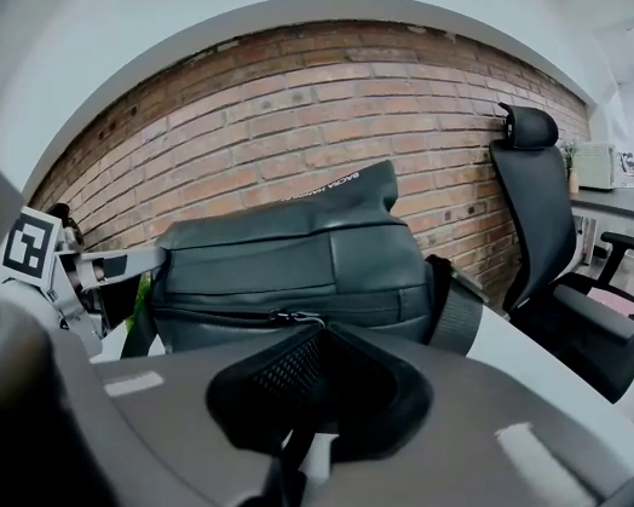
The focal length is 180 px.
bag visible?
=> Yes
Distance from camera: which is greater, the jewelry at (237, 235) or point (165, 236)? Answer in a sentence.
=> I don't see the jewelry anywhere in the frame.
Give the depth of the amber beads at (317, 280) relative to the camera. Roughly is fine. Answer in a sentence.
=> I'd need a view that shows the amber beads, and this one doesn't.
